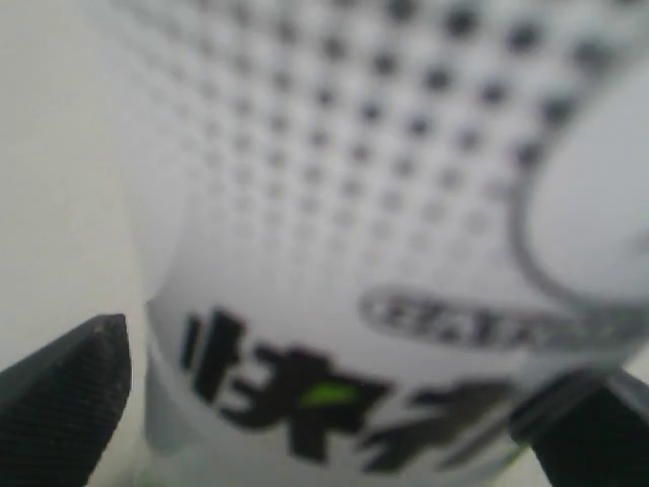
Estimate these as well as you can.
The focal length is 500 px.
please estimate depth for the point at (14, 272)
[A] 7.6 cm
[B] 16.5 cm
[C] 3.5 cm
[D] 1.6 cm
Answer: [B] 16.5 cm
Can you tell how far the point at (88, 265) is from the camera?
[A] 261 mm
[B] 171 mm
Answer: [B] 171 mm
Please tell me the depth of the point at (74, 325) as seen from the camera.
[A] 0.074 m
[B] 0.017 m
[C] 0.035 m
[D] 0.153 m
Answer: [D] 0.153 m
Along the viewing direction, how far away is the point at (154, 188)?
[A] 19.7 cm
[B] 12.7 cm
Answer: [A] 19.7 cm
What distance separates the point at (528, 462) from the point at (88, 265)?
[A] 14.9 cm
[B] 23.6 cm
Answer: [A] 14.9 cm
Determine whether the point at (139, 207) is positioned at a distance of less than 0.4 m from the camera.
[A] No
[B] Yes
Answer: [B] Yes
